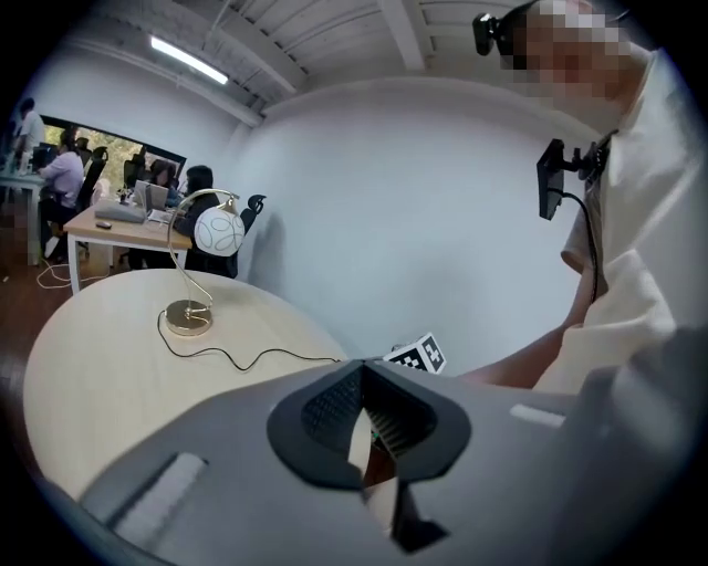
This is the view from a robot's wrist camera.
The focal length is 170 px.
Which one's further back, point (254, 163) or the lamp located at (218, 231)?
point (254, 163)
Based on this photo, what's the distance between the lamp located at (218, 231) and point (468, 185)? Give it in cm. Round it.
110
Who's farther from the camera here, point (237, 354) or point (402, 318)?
point (402, 318)
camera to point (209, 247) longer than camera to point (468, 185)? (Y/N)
N
